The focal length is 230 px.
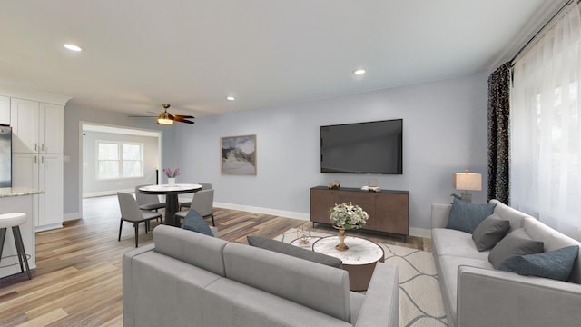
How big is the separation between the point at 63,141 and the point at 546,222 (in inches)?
294

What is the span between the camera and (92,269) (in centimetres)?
270

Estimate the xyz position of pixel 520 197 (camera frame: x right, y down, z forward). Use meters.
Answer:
(2.65, 0.39, 2.64)

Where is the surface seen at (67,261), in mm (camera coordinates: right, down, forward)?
(-2827, 1238, 2906)

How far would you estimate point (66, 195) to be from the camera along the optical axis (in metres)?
4.85

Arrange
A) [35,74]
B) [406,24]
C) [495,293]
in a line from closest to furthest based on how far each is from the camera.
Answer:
[495,293], [406,24], [35,74]

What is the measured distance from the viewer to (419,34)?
2291 millimetres

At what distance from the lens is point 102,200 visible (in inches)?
293

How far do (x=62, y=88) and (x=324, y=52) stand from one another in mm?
4456

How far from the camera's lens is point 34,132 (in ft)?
13.8

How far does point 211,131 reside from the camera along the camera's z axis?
6.31m

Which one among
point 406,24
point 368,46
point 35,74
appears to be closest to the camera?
point 406,24

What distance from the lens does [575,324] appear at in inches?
43.3

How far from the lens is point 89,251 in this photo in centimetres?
322

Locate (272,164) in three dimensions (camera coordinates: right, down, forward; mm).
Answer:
(-411, 32, 5316)

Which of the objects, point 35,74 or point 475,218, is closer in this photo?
point 475,218

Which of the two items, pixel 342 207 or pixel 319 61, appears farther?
pixel 319 61

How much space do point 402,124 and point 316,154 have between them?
1.69 metres

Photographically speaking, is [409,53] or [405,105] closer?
[409,53]

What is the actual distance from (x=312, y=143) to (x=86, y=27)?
12.0 ft

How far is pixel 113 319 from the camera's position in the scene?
1880mm

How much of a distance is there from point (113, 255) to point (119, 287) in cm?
98

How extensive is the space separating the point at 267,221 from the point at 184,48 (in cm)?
343
